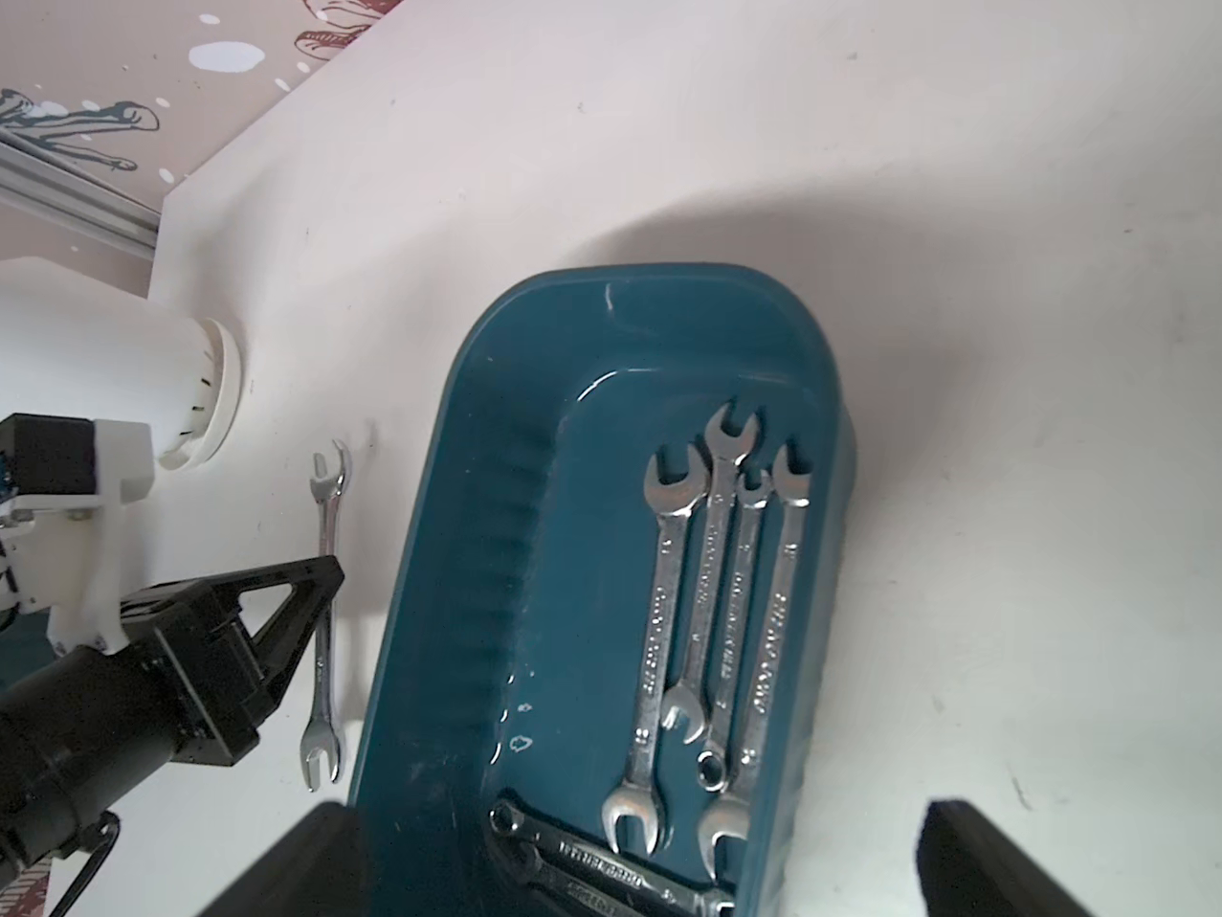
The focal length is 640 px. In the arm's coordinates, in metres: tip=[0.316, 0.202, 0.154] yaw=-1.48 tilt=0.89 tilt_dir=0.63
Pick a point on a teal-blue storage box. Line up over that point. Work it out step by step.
Teal-blue storage box: pixel (488, 543)
Going straight down, the gripper lands at: (871, 739)
Error right in the picture ≈ -0.151 m
Error up in the picture ≈ 0.070 m
Picture right, in the arm's axes = (cos(yaw), sin(yaw)) = (cos(-1.48), sin(-1.48)) = (0.091, -0.996)
Picture up, in the arm's axes = (-sin(yaw), cos(yaw)) = (0.996, 0.091)
Move = error right · picture right + error up · picture up = -0.151 · (0.091, -0.996) + 0.070 · (0.996, 0.091) = (0.056, 0.157) m
New position = tip + move = (0.316, 0.202) + (0.056, 0.157) = (0.372, 0.359) m
Distance to move = √(0.056² + 0.157²) = 0.167 m
Lined up before the move (within 0.02 m)? 0.167 ≥ 0.02, so no
